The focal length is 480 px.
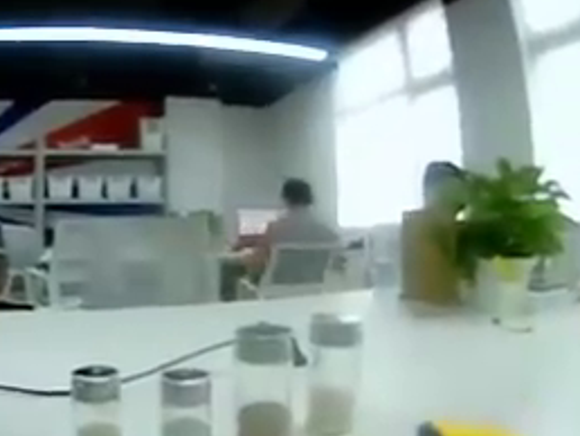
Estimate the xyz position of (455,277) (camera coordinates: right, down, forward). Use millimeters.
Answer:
(451, 154, 1205)

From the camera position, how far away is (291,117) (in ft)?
18.59

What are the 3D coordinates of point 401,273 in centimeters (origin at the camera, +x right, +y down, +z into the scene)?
(33.7, 15.9, 137.2)

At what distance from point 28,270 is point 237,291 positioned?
1.37 metres

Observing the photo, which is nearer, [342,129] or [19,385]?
[19,385]

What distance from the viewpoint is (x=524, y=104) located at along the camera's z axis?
2.69 meters

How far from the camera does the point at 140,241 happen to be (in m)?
1.67

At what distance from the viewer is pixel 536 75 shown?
2.61 m

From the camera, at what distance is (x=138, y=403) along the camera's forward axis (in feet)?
1.73

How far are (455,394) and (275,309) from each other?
0.71 metres

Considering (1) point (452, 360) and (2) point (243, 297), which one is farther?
(2) point (243, 297)

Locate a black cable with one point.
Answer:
(12, 387)

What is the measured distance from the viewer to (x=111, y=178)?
496.6cm

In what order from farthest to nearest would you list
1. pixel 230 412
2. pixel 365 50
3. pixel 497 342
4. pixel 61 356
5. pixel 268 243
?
1. pixel 365 50
2. pixel 268 243
3. pixel 497 342
4. pixel 61 356
5. pixel 230 412

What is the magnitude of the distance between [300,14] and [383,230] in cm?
323.7

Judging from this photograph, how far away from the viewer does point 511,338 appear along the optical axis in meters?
0.83

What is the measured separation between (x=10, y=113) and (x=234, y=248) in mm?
3398

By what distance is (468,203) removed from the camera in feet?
3.76
